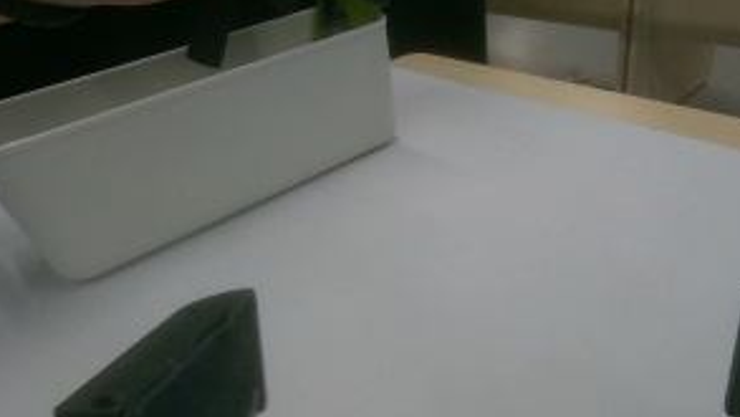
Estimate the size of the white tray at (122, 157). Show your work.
Real size ≈ 25.5 cm
Opposite edges: (3, 201), (391, 87)
Size in pixels = √((391 - 3)² + (201 - 87)²) = 404 px
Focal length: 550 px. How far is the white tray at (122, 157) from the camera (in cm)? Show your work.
Distance from the camera = focal length · real size / size in pixels = 550 · 25.5 / 404 = 34.7 cm
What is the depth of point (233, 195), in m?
0.374
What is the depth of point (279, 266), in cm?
33.3
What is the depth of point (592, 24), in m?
1.744
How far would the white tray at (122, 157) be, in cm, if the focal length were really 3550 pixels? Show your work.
Distance from the camera = focal length · real size / size in pixels = 3550 · 25.5 / 404 = 224.1 cm
